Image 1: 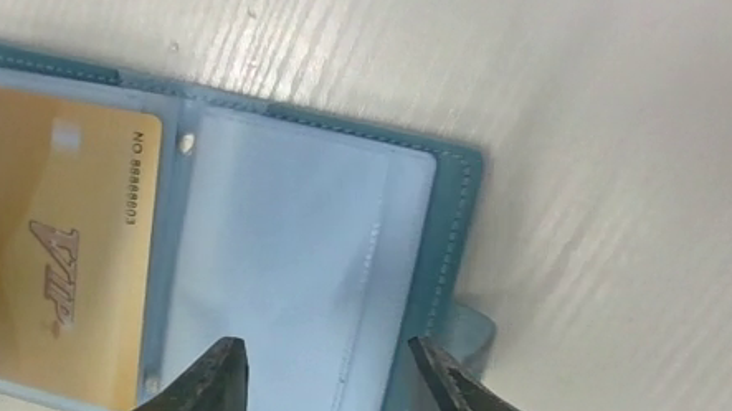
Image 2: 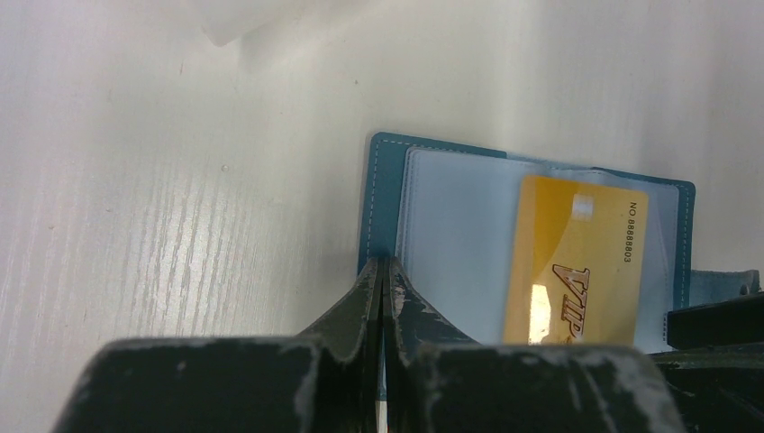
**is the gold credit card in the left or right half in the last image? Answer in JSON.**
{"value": "right"}

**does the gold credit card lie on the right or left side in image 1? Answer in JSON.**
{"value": "left"}

